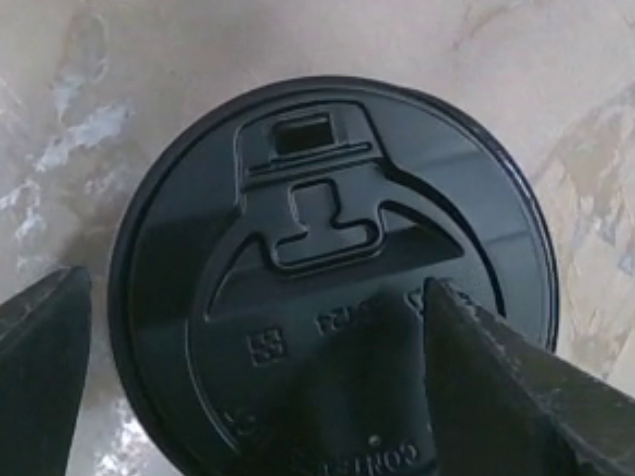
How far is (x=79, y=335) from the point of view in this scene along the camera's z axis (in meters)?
0.14

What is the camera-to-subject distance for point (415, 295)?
164 millimetres

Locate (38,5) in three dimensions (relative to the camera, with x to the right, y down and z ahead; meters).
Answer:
(-0.082, -0.068, 0.241)

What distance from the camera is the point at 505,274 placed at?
0.544 ft

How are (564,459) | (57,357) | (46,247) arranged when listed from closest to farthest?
(564,459) < (57,357) < (46,247)

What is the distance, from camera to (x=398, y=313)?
164 millimetres

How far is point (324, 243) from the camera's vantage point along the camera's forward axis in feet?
0.53

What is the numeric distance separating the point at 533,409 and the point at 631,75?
0.30 m

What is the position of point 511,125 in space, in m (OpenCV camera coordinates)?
(0.073, -0.043, 0.321)

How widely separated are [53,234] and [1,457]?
0.14 meters

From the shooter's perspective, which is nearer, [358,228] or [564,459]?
[564,459]

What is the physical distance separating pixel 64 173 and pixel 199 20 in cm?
6.5

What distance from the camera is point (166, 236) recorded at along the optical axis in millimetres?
158

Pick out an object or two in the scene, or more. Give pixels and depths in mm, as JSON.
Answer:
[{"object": "lid", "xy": [341, 352], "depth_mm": 161}]

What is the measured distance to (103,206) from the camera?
0.811 feet

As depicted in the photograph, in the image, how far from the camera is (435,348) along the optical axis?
137 millimetres

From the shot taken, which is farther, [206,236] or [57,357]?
[206,236]

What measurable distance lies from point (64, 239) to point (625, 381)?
22.1 cm
